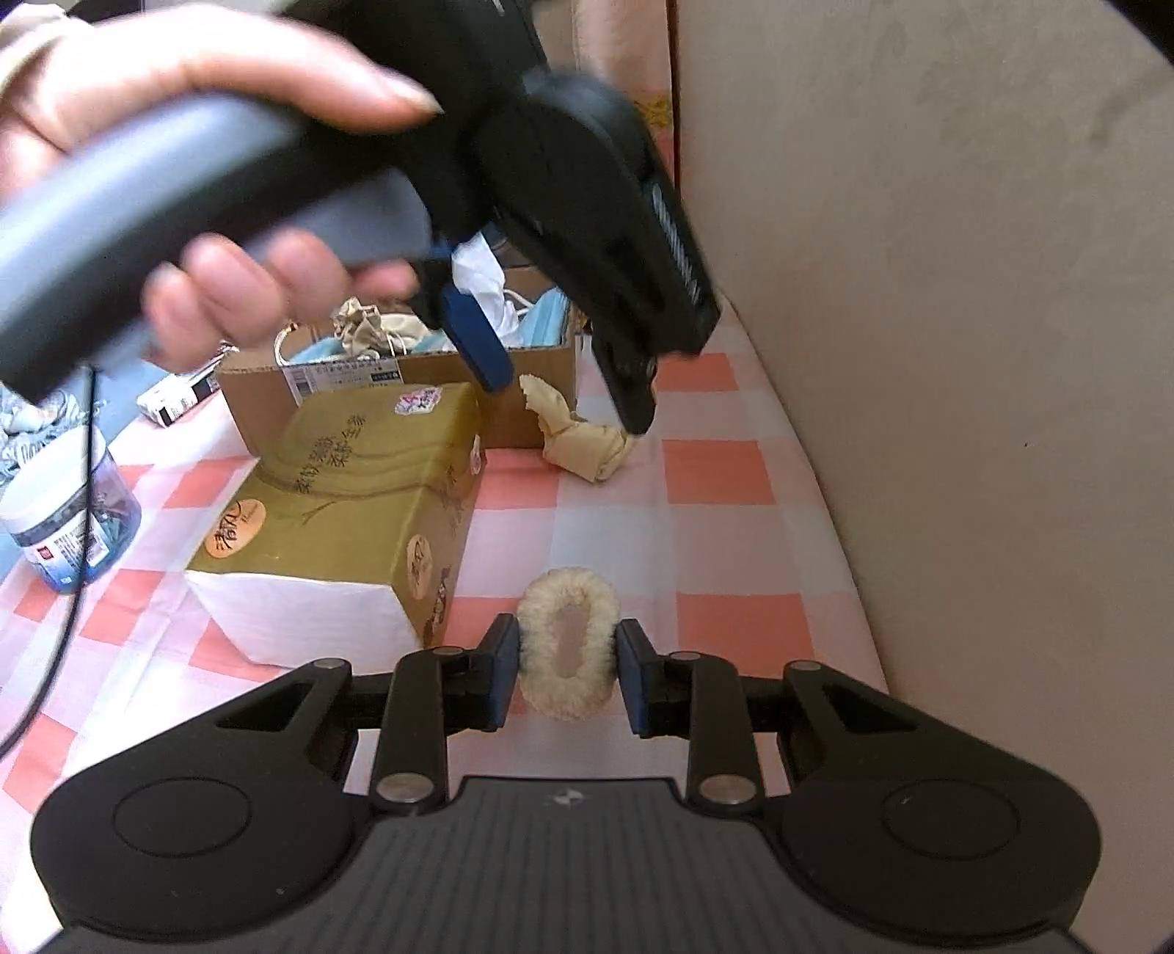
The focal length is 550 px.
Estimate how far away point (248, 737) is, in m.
0.060
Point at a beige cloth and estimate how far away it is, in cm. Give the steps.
Location: (577, 445)
Edges: (546, 459), (575, 414)
Size in pixels = √((575 − 546)² + (459 − 414)²) = 54 px
True size ≈ 2.8 cm
Depth = focal length × true size ÷ size in pixels = 550 × 2.8 ÷ 54 = 28.5 cm
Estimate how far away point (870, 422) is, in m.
0.215
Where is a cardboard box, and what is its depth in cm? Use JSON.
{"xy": [263, 395], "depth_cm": 29.5}
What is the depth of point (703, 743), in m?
0.066
